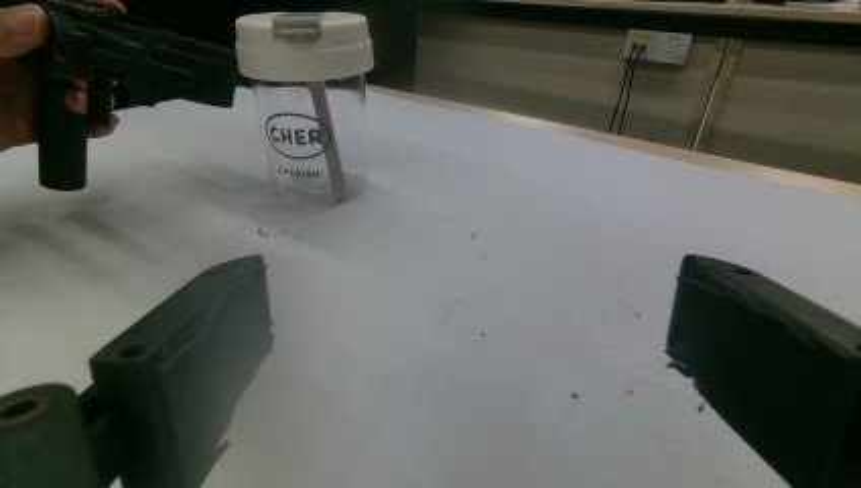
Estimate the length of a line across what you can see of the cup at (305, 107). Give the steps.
Real span ≈ 6.6 cm
Edges: (256, 107), (364, 107)
Span in pixels = 364 - 256 = 108 px
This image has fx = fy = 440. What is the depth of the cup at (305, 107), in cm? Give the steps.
Depth = focal length × real span / span in pixels = 440 × 6.6 / 108 = 26.9 cm
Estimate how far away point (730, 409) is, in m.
0.078
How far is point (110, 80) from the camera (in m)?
0.238
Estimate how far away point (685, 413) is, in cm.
16.5
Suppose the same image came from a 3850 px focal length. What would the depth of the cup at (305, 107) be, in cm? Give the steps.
Depth = focal length × real span / span in pixels = 3850 × 6.6 / 108 = 235.3 cm
